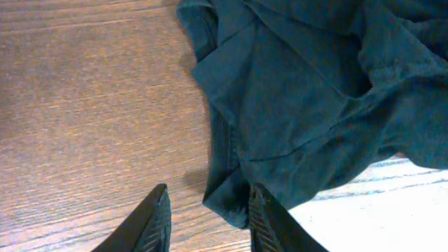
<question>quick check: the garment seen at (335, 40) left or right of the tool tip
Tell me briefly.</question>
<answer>Hmm, right.</answer>
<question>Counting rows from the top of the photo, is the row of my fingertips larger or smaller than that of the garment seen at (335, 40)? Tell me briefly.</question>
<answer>The row number is larger for the fingertips.</answer>
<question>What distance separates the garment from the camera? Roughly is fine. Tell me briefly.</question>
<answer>Estimated at 208 mm.</answer>
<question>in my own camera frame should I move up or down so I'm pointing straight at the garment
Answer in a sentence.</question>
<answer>Move the hand up.</answer>
